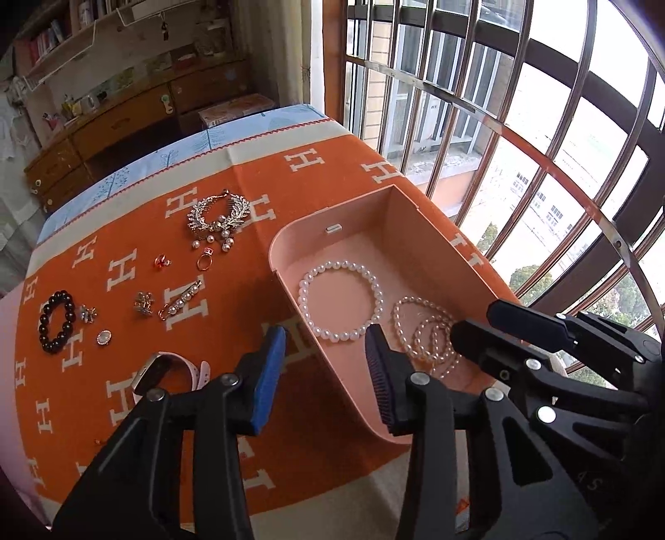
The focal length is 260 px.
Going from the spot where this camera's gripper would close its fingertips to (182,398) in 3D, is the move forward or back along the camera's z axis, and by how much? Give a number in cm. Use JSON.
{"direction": "back", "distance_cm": 6.1}

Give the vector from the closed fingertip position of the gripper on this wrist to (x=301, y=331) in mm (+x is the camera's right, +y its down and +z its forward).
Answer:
(-19, 20, 64)

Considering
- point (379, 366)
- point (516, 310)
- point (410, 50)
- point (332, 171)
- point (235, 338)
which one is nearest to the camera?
point (379, 366)

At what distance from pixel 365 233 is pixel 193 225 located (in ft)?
0.599

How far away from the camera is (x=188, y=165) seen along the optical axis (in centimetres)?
33.7

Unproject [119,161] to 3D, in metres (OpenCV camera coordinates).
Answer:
(-0.912, -0.440, 0.787)

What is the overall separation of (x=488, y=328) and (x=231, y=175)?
33.1 centimetres

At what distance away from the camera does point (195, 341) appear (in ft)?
0.613

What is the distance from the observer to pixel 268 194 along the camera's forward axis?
28.8cm

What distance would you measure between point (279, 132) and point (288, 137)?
2.8cm

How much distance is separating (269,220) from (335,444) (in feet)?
0.717

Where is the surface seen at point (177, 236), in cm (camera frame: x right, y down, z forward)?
(-16.7, -2.7, 25.3)

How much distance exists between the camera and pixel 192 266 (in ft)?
0.756

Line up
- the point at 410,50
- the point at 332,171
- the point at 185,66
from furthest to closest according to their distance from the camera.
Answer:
the point at 185,66 > the point at 410,50 > the point at 332,171

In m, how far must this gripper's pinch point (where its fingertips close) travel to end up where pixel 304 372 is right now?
0.068

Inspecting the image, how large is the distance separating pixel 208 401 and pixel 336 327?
13.5cm

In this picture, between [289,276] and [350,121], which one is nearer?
[289,276]

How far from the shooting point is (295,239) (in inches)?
8.09

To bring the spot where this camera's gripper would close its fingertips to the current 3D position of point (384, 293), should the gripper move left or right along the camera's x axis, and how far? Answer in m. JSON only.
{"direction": "right", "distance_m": 0.050}

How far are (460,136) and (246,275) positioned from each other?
5.566ft

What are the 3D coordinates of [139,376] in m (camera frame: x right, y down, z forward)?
(-0.143, 0.088, 0.142)

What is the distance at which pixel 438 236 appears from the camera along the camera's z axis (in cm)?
19.4

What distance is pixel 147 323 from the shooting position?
7.57 inches

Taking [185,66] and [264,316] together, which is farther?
[185,66]

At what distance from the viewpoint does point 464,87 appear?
0.385 m

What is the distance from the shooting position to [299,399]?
0.164 meters

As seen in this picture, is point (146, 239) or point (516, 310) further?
point (146, 239)
